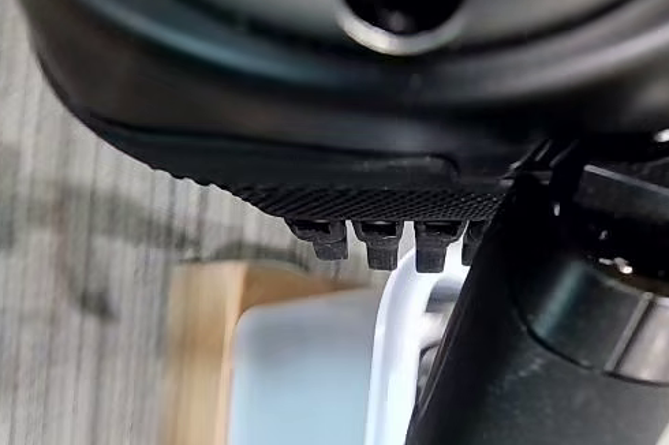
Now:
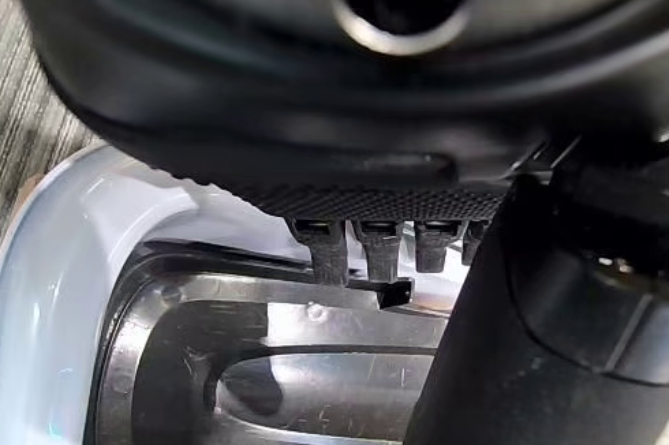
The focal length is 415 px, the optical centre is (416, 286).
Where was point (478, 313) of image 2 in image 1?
on the gripper
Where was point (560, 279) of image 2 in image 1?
on the gripper
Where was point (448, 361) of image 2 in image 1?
on the gripper
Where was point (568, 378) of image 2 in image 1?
on the gripper
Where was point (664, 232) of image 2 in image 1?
on the gripper
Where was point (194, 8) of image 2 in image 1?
on the gripper
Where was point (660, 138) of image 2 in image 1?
on the gripper
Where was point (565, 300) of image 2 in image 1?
on the gripper
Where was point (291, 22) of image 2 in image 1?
on the gripper
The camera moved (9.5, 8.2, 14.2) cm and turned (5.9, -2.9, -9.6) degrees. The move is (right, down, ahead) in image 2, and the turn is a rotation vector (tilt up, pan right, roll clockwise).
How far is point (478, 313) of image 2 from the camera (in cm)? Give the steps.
Same point in image 1: it moves with the camera, so can't triangulate
Estimated depth ≈ 7.0 cm
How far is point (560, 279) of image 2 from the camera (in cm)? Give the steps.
Same point in image 1: it moves with the camera, so can't triangulate
Estimated depth ≈ 5.9 cm
